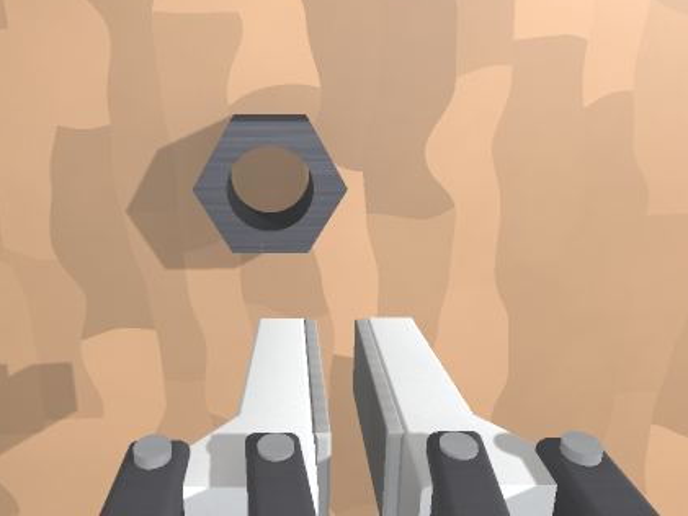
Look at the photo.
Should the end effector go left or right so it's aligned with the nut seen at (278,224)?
left

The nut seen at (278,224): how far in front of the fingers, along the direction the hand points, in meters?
0.062 meters

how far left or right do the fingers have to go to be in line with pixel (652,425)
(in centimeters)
right by 12.9 centimeters

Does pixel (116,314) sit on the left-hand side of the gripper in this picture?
yes

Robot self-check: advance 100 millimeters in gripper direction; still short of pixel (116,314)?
no

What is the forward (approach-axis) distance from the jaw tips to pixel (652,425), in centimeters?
8.0 centimeters

